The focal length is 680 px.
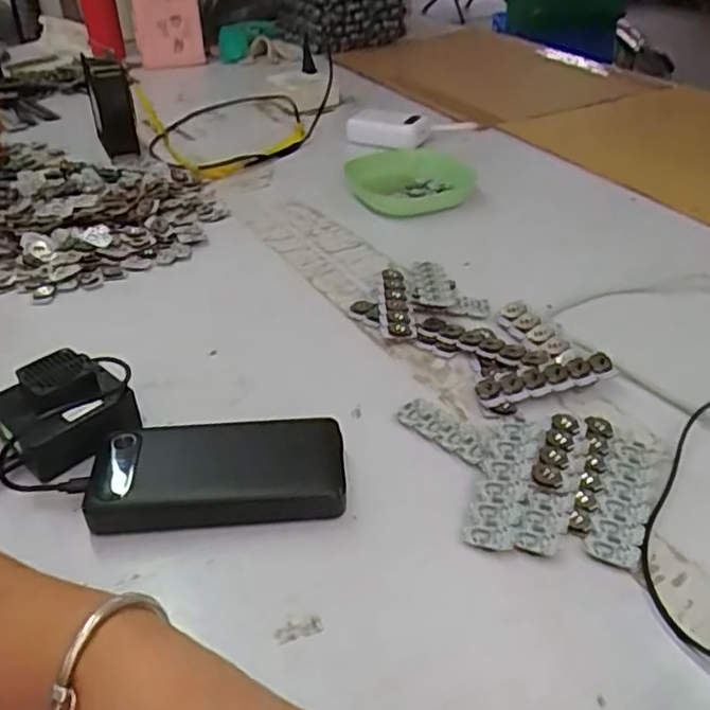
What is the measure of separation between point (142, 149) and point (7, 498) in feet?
2.167

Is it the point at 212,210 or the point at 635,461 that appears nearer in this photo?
the point at 635,461

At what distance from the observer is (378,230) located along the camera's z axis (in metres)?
0.754

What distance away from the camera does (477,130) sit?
1023mm

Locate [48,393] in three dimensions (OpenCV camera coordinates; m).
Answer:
(-0.201, 0.025, 0.445)

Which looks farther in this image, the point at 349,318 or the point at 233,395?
the point at 349,318

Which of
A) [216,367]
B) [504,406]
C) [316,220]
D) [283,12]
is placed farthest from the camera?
[283,12]

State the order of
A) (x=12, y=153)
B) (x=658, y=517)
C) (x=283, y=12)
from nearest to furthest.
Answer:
(x=658, y=517) → (x=12, y=153) → (x=283, y=12)

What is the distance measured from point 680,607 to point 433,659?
14.4 cm

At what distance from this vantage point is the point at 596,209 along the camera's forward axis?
784mm

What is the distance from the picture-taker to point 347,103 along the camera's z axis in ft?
3.899

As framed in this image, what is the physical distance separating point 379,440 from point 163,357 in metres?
0.194

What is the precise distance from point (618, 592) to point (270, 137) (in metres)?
0.887

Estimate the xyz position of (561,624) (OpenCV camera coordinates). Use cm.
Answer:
(11.0, 14.4, 36.3)

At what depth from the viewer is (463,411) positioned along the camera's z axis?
1.647 feet

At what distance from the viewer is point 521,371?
52.4 centimetres

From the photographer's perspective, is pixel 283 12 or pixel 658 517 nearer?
pixel 658 517

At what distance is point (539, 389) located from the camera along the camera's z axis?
50.9 centimetres

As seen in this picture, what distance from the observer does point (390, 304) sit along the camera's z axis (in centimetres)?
60.2

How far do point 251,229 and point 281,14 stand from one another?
1023 mm

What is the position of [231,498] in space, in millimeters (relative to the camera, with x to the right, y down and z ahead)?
(-74, 86, 406)

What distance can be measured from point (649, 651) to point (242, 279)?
0.454 m

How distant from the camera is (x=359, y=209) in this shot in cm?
79.5
